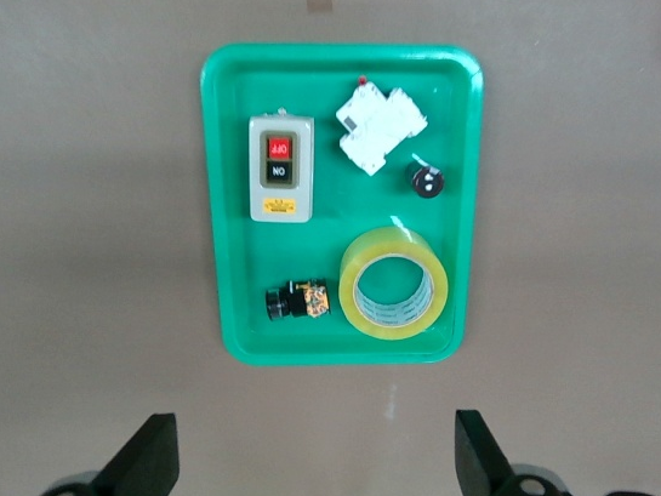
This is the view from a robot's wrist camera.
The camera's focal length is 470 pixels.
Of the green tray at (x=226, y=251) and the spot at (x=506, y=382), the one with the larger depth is the spot at (x=506, y=382).
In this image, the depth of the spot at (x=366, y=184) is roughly 48.6 cm.
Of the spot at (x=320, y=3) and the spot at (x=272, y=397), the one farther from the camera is the spot at (x=272, y=397).
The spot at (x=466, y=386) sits 56.5 cm from the camera.
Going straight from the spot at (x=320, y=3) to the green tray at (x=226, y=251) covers 25.6 cm.
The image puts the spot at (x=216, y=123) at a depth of 44.1 cm.
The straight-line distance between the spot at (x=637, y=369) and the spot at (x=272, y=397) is 44.6 cm.
